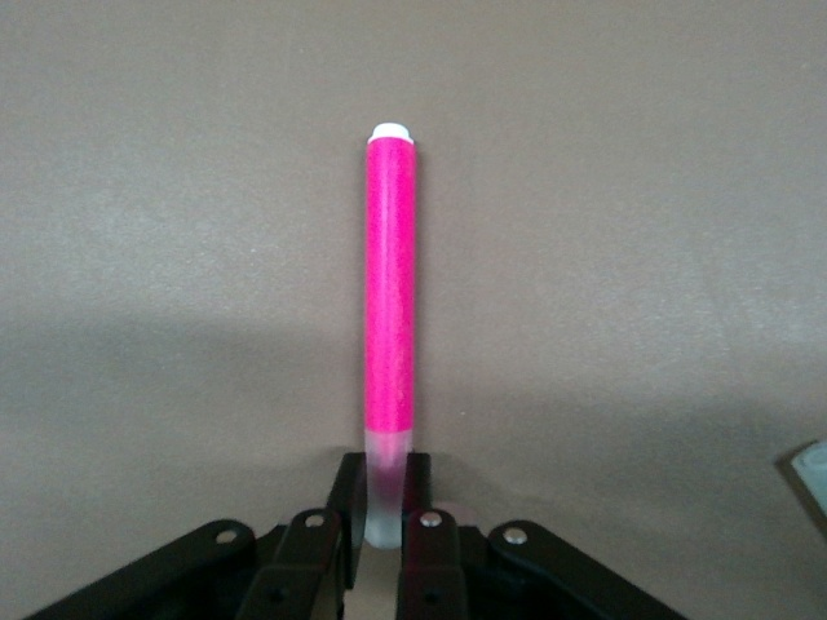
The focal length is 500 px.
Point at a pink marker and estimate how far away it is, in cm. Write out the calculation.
Location: (392, 151)
Endpoints: (388, 548), (391, 123)
Apparent size = sqrt((391 - 388)^2 + (548 - 123)^2) = 425 px
Actual size: about 12.9 cm
Depth = focal length * actual size / apparent size = 500 * 12.9 / 425 = 15.2 cm
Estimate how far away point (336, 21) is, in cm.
17.0
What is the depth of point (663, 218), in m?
0.162
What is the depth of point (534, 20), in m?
0.167
